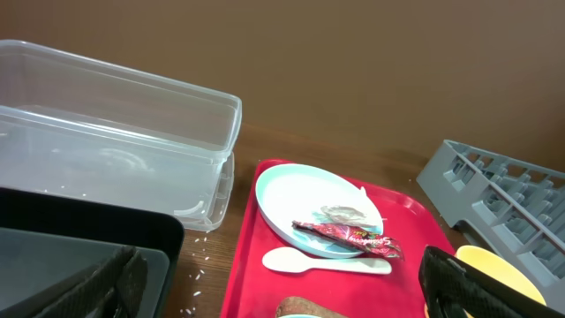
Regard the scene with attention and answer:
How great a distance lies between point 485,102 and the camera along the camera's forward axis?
0.620 meters

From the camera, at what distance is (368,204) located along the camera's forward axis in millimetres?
447

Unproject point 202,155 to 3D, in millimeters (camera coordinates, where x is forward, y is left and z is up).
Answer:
(271, 76, 4)

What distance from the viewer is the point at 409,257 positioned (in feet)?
1.264

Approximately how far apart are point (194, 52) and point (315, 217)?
0.387 m

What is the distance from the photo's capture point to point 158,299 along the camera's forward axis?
24.1 centimetres

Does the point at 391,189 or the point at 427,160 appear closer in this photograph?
the point at 391,189

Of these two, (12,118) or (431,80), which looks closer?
(12,118)

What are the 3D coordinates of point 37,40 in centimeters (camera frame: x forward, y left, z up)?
(52.4, 45.3, 22.1)

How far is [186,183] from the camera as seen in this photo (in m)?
0.355

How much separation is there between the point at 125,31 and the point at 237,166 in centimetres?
33.5

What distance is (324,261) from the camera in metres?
0.323

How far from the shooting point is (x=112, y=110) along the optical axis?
422 millimetres

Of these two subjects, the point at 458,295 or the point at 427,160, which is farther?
the point at 427,160

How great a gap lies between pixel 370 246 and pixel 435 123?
43.0cm

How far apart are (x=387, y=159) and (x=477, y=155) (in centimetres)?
17.8

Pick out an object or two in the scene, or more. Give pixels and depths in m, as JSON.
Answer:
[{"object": "black tray", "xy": [79, 230], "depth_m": 0.267}, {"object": "plate", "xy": [291, 199], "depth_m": 0.414}, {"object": "red tray", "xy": [252, 256], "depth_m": 0.312}]

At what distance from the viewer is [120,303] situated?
8.3 cm
